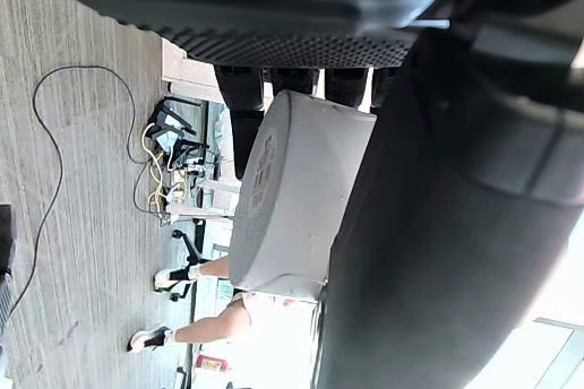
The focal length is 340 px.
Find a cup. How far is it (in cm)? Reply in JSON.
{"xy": [300, 200], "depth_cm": 8.6}
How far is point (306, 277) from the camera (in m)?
0.089
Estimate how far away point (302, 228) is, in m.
0.086
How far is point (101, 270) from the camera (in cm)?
146.6
